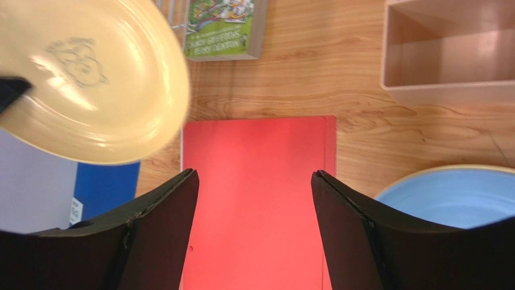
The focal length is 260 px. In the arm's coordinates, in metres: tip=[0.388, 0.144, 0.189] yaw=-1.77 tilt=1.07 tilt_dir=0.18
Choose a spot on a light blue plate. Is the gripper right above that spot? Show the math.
Light blue plate: pixel (460, 196)
Spot straight below the gripper: (341, 167)
Offset right in the image ≈ 0.105 m
Offset up in the image ≈ -0.024 m
Image right, in the arm's axes = (cos(yaw), sin(yaw)) = (cos(-1.77), sin(-1.77)) = (-0.198, -0.980)
Image up, in the arm's axes = (-sin(yaw), cos(yaw)) = (0.980, -0.198)
Move = offset right * image right + offset up * image up = 0.105 * (-0.198, -0.980) + (-0.024) * (0.980, -0.198) = (-0.044, -0.098) m
Goal = tip + move = (0.388, 0.144) + (-0.044, -0.098) = (0.344, 0.046) m
Distance to move = sqrt((-0.044)^2 + (-0.098)^2) = 0.107 m
Lined up (within 0.02 m)? 0.107 >= 0.02, so no
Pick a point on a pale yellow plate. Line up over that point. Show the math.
Pale yellow plate: pixel (93, 49)
Spot straight below the gripper: (341, 167)
Offset right in the image ≈ -0.151 m
Offset up in the image ≈ 0.104 m
Image right, in the arm's axes = (cos(yaw), sin(yaw)) = (cos(-1.77), sin(-1.77)) = (-0.198, -0.980)
Image up, in the arm's axes = (-sin(yaw), cos(yaw)) = (0.980, -0.198)
Move = offset right * image right + offset up * image up = -0.151 * (-0.198, -0.980) + 0.104 * (0.980, -0.198) = (0.132, 0.127) m
Goal = tip + move = (0.388, 0.144) + (0.132, 0.127) = (0.520, 0.271) m
Distance to move = sqrt(0.132^2 + 0.127^2) = 0.183 m
Already lined up (within 0.02 m)? 0.183 >= 0.02, so no
